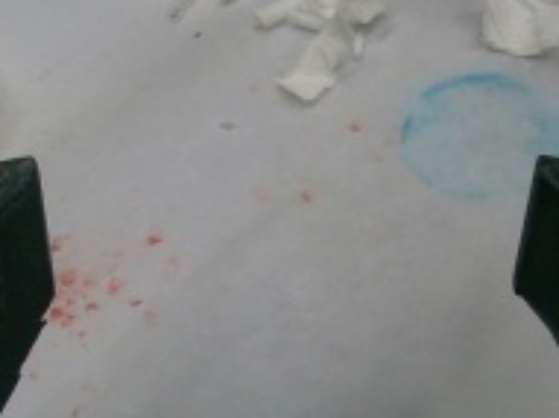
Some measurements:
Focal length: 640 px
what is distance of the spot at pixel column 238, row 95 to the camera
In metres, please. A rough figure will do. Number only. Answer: 0.22
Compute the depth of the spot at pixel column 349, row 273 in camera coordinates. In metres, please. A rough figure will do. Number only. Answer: 0.16
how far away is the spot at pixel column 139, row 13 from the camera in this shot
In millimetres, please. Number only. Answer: 265
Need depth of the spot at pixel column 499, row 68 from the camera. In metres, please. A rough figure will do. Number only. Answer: 0.20
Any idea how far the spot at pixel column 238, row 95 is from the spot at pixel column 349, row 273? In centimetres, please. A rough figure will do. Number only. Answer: 8
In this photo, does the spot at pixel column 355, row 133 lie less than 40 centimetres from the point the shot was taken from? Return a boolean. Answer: true
